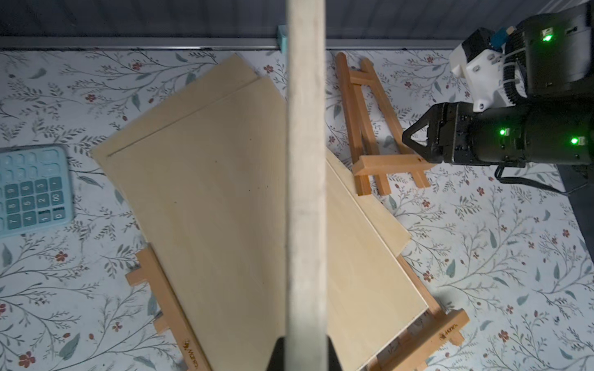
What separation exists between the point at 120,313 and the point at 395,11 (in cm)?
70.5

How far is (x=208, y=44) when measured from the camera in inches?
21.52

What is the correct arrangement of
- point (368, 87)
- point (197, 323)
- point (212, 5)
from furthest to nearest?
point (368, 87) > point (212, 5) > point (197, 323)

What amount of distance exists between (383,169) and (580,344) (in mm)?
483

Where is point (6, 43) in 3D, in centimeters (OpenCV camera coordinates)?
(-49.8, -22.8, 48.7)

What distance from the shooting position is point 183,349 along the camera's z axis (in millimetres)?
355

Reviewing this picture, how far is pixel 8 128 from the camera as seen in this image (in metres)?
0.45

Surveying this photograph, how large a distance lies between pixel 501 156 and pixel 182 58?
0.53 meters

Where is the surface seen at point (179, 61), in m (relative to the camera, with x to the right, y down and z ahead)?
(-0.220, -0.216, 0.527)

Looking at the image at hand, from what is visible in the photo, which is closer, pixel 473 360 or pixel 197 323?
pixel 197 323

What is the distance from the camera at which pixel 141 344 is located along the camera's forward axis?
1.283ft

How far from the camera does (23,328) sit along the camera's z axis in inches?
14.77

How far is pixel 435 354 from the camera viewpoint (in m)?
0.45

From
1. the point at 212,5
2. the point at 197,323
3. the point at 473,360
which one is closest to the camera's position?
the point at 197,323

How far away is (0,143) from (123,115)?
0.587 ft

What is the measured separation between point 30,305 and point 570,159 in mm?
648

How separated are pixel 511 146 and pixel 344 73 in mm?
329

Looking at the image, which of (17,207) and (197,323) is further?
(17,207)

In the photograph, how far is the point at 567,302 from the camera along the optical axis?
51.2 cm

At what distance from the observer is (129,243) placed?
1.403 ft

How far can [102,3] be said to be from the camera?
0.48 m

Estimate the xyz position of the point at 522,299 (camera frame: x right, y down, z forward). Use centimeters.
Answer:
(41.7, 19.8, 50.0)

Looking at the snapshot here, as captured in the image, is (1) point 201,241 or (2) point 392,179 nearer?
(1) point 201,241
